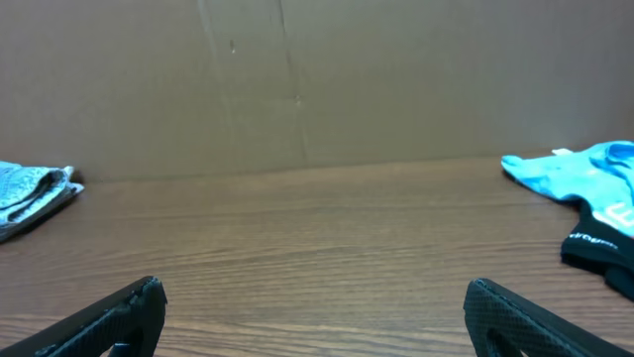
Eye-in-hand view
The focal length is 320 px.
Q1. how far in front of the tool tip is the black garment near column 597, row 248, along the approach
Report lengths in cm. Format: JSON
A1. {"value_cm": 19.2}

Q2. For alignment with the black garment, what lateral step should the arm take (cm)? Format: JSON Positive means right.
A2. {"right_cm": 28.4}

